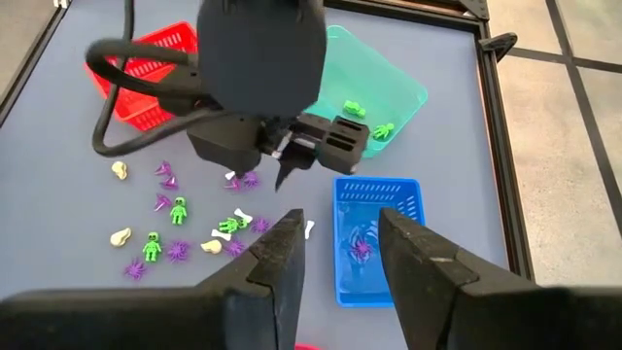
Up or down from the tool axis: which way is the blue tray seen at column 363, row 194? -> down
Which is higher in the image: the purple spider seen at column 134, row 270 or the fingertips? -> the fingertips
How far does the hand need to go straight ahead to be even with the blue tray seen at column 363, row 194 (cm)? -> 29.7 centimeters
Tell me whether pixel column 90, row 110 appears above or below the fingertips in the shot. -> above
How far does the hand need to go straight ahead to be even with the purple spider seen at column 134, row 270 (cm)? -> 21.5 centimeters
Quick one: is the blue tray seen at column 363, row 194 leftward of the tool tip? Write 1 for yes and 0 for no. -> 0
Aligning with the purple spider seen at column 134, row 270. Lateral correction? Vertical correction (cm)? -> left by 22.0 centimeters, then down by 18.5 centimeters
